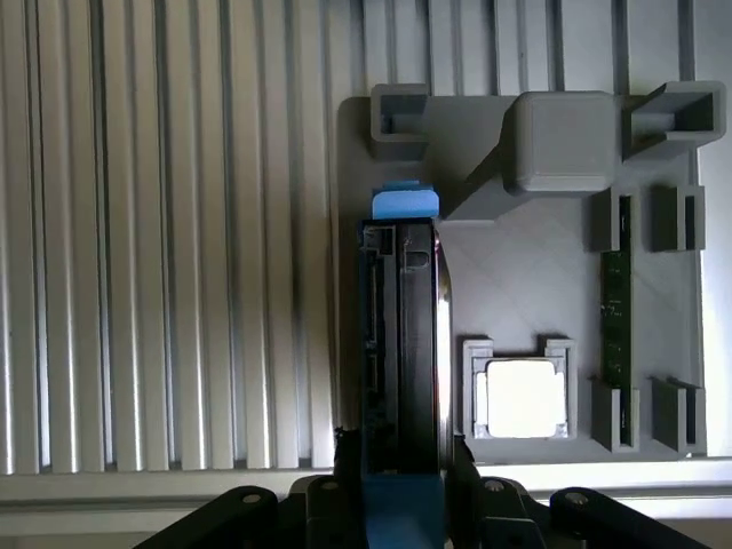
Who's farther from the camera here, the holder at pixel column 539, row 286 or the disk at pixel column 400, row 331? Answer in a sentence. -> The holder is further away.
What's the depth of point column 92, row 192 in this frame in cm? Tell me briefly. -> About 27.4 cm from the camera.
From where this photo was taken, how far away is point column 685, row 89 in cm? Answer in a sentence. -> It's 22.5 cm away.
